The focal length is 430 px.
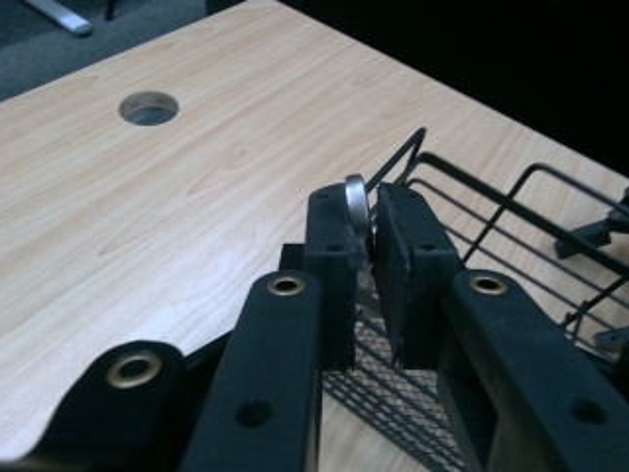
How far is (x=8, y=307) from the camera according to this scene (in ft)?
0.86

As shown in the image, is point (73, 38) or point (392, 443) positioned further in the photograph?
point (73, 38)

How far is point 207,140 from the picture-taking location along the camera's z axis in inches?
14.57

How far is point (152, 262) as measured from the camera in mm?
291

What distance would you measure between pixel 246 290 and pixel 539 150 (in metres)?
0.33

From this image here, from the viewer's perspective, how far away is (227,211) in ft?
1.06

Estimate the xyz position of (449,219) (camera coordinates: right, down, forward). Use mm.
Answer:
(113, -14, 351)

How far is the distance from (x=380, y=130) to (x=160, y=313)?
25.6 centimetres

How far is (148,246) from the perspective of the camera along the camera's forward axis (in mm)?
299

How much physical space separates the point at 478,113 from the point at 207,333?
35.4cm

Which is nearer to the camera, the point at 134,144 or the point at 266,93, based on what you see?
the point at 134,144

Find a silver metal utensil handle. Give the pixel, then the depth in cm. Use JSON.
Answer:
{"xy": [358, 207], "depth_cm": 10.4}

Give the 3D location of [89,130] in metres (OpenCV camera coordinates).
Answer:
(-0.185, -0.087, 0.361)

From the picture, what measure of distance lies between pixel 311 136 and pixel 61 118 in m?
0.21

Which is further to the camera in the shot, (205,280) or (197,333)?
(205,280)

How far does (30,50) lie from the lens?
150.9 centimetres

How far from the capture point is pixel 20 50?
4.933 ft

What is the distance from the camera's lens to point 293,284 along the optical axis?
0.08 meters
